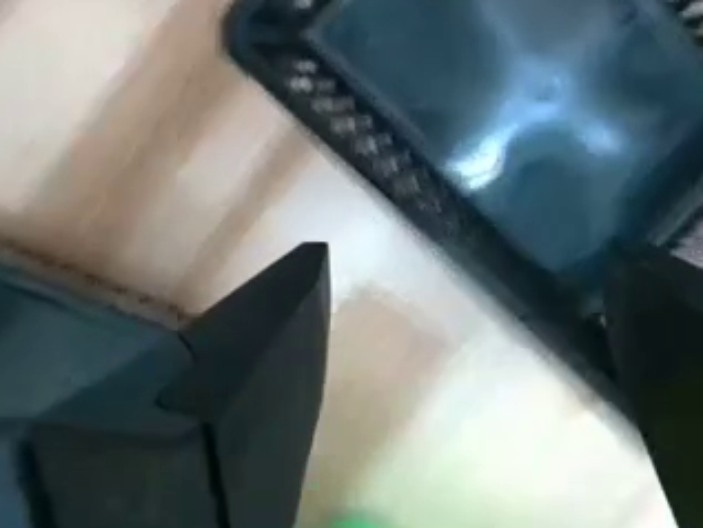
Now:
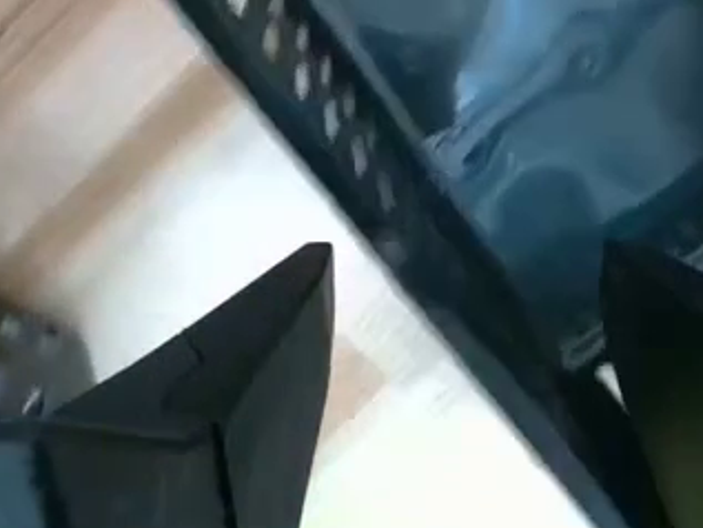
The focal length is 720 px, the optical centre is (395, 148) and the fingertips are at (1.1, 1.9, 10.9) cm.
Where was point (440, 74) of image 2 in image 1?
[453, 112]
